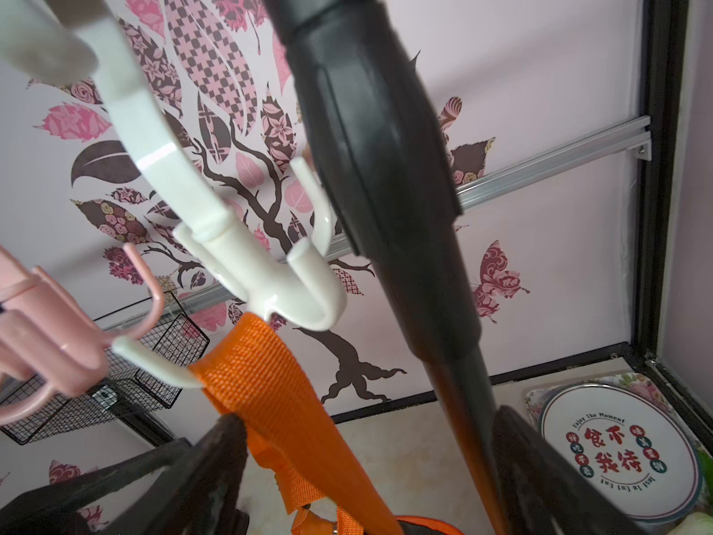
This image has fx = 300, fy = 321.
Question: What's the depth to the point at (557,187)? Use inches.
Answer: 19.6 in

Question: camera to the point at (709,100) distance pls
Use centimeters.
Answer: 35.7 cm

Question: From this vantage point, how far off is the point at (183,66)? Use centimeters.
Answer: 42.7 cm

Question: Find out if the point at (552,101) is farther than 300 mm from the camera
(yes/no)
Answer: yes

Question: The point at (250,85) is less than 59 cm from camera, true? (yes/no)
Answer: yes

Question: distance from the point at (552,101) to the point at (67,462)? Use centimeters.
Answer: 114.3 cm

